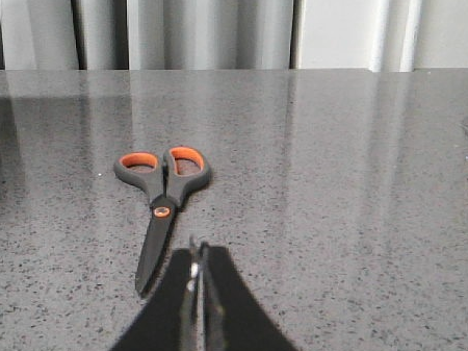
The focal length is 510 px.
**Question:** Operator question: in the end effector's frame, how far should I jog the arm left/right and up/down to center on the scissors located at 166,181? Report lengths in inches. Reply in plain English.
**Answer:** Go 1.0 inches left and 3.8 inches down.

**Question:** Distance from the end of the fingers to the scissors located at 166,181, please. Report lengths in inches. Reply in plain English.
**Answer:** Roughly 11.3 inches.

